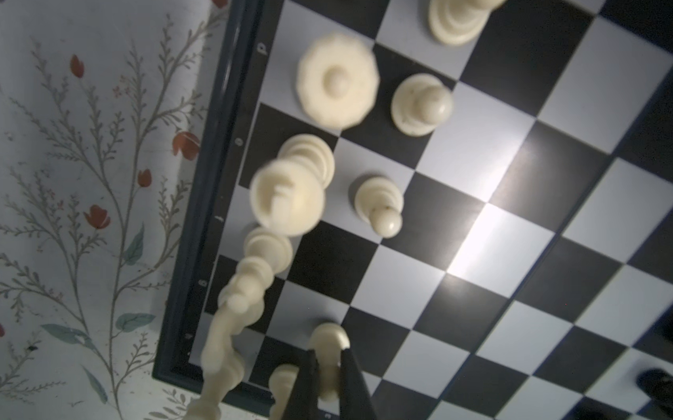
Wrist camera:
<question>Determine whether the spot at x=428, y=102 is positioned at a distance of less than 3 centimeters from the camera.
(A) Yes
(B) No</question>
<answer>B</answer>
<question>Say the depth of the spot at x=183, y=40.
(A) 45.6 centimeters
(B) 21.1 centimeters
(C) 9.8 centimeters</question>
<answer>C</answer>
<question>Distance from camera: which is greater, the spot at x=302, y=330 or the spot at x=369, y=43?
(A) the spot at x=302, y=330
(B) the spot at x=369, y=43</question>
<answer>A</answer>
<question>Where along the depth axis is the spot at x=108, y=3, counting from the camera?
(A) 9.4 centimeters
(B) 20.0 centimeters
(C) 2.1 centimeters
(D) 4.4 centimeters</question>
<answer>A</answer>
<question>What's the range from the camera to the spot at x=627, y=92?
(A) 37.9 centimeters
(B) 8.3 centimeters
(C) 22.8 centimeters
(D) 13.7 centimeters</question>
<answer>B</answer>
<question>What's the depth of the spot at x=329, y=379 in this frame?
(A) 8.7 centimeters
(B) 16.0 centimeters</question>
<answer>A</answer>
